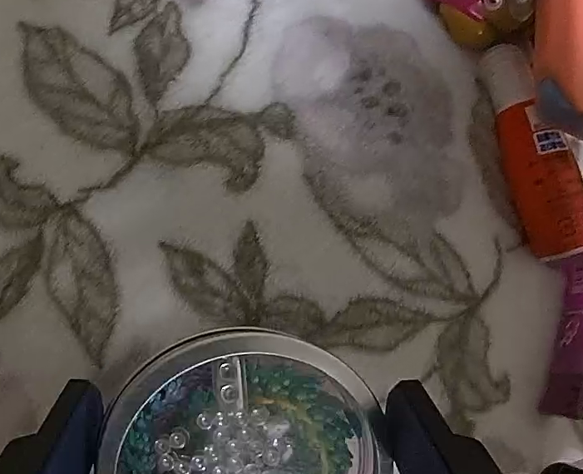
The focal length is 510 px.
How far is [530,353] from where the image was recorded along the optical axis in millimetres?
157

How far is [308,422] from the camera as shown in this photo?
0.109m

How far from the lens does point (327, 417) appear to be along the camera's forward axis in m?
0.110

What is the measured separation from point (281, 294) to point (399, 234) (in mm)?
41

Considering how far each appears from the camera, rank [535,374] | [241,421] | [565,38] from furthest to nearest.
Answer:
1. [535,374]
2. [565,38]
3. [241,421]

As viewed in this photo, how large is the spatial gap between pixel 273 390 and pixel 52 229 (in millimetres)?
76

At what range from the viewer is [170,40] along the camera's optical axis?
14.9 centimetres

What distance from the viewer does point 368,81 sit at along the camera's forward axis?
16.1 cm

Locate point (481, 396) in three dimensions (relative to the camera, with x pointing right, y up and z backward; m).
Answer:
(0.062, -0.050, -0.151)

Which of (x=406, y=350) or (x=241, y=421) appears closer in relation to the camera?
(x=241, y=421)

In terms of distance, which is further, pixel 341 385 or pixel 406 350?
pixel 406 350

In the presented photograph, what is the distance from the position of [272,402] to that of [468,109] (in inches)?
4.71

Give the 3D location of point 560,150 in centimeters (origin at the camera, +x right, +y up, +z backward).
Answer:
(9.0, 2.9, -15.1)

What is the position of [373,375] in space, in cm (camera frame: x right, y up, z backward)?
(2.4, -4.0, -14.5)

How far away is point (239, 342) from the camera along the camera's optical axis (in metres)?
0.111

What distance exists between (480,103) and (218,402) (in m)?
0.133

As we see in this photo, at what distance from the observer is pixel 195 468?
102mm

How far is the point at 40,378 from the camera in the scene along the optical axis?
4.90 inches

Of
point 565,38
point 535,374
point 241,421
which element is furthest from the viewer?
point 535,374

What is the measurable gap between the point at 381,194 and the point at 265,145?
38mm

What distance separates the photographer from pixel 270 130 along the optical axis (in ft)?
0.495

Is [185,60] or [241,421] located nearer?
[241,421]

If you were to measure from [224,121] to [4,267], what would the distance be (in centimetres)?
7.7
